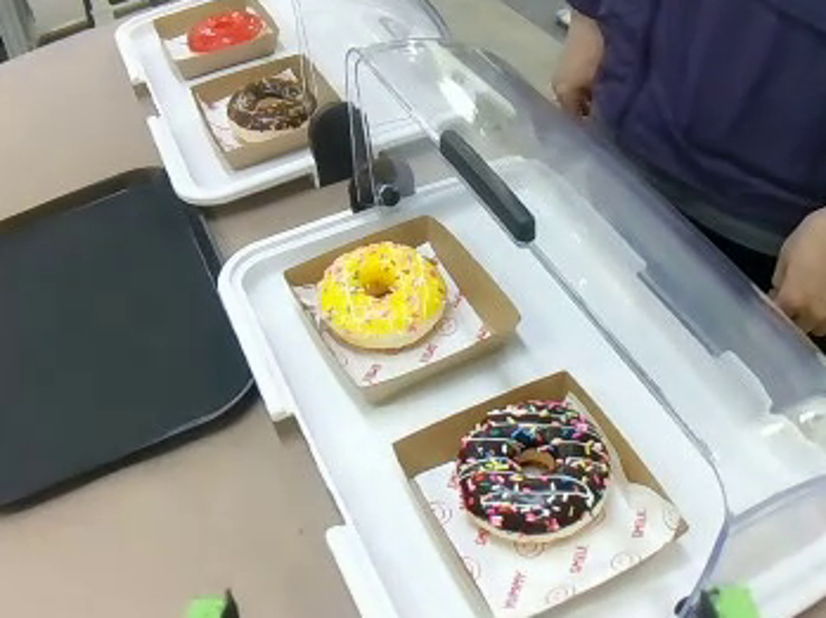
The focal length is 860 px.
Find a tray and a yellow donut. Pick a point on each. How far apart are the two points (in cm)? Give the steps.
Tray: pixel (86, 351), depth ≈ 68.9 cm
Yellow donut: pixel (379, 292), depth ≈ 64.2 cm
Difference across the image ≈ 25.4 cm
Depth difference = 68.9 - 64.2 = 4.7 cm
Straight-line distance = √(difference across the image² + depth difference²) = √(25.4² + 4.7²) = 25.8 cm
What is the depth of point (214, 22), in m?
1.013
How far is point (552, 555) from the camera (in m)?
0.473
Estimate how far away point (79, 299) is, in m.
0.739
